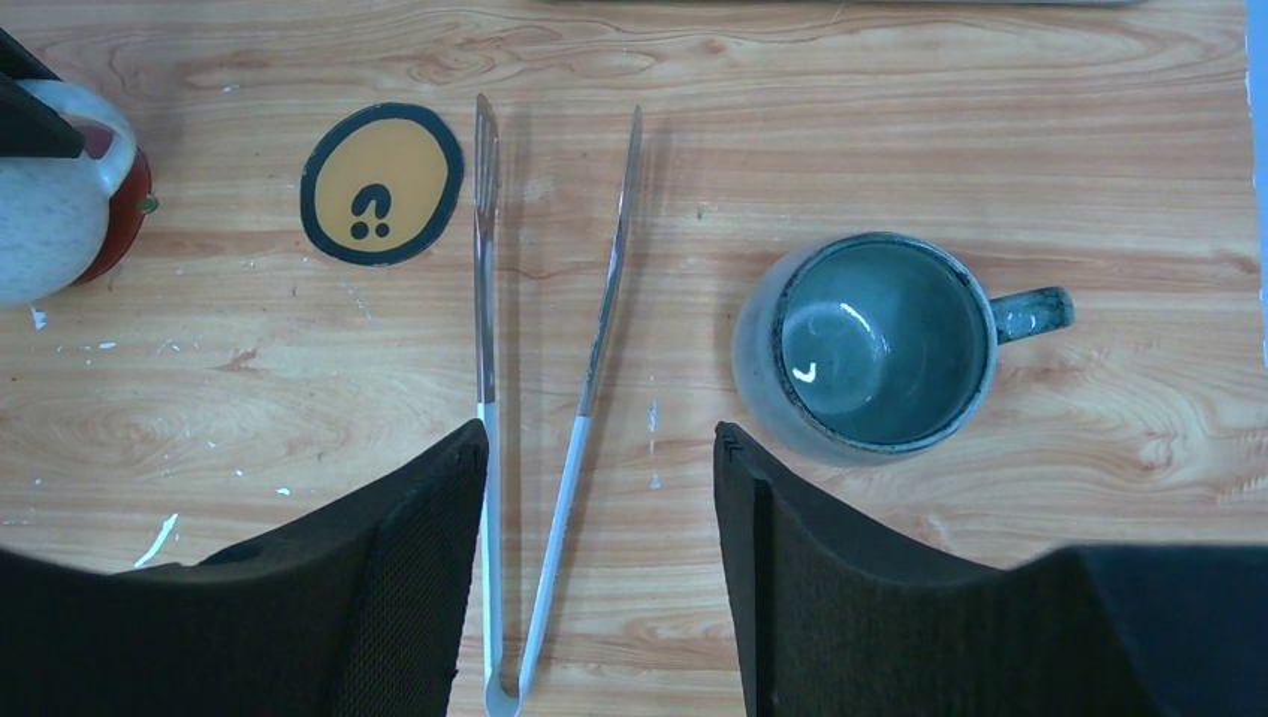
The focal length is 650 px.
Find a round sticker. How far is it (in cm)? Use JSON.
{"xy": [380, 182], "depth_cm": 33.4}
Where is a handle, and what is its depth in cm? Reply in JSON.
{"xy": [1032, 312], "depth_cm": 23.6}
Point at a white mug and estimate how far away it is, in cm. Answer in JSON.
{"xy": [54, 190], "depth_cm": 28.8}
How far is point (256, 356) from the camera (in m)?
0.332
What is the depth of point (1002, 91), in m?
0.320
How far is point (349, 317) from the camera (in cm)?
33.1
